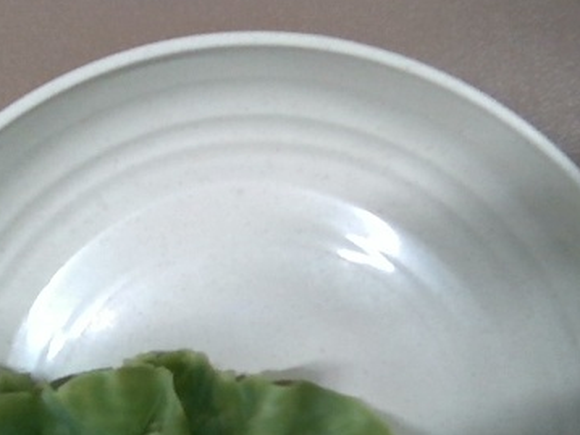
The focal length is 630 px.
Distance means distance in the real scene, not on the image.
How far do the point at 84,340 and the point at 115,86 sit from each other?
60 mm

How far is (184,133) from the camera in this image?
0.147 metres

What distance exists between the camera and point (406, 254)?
15.5cm

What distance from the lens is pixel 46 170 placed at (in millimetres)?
141

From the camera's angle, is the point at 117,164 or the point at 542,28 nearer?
the point at 117,164

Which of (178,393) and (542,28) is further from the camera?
(542,28)

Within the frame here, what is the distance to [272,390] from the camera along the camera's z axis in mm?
144

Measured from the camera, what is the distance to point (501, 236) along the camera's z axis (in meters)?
0.148

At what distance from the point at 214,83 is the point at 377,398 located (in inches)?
3.32

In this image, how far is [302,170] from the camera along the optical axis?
153mm

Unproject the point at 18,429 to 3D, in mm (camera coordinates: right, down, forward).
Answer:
(-65, 50, 142)

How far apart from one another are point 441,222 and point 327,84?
42mm

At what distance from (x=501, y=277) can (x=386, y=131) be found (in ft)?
0.144

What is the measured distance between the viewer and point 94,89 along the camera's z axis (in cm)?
13.7

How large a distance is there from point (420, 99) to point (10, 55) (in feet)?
0.340

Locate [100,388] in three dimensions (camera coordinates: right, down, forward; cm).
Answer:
(-4.4, 4.0, 14.0)

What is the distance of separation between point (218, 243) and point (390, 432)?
0.201 feet

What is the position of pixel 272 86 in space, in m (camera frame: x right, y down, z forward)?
(-0.004, -0.029, 0.143)

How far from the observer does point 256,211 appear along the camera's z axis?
0.153 meters

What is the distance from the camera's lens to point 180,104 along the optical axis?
143 millimetres

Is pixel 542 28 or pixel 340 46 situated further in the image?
pixel 542 28
